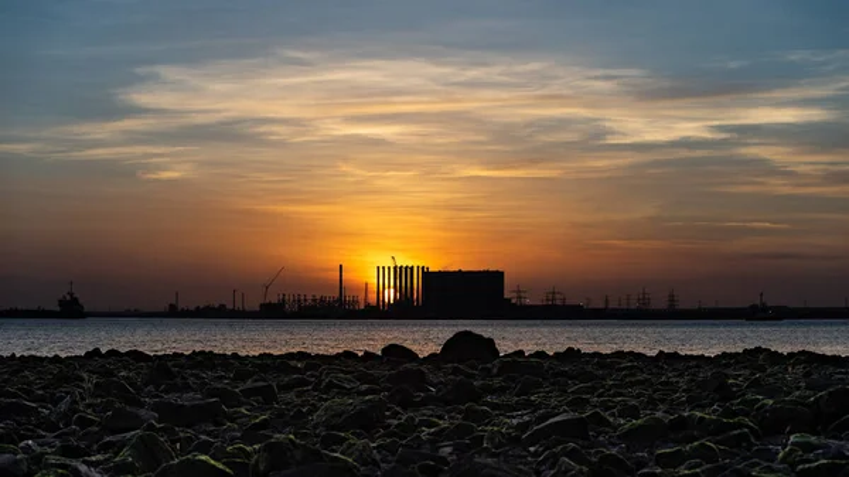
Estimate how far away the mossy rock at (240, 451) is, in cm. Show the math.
Edge pixels: (224, 451), (253, 455)
Actual size ≈ 31.9 cm
Size in the image = √((253 - 224)² + (455 - 451)²) = 29 px
Focal length ≈ 1060 px
Depth = focal length × actual size / size in the image = 1060 × 31.9 / 29 = 1166.0 cm
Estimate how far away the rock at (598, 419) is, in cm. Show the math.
Edge pixels: (585, 418), (610, 419)
Actual size ≈ 32.1 cm
Size in the image = √((610 - 585)² + (419 - 418)²) = 25 px
Depth = focal length × actual size / size in the image = 1060 × 32.1 / 25 = 1361.0 cm
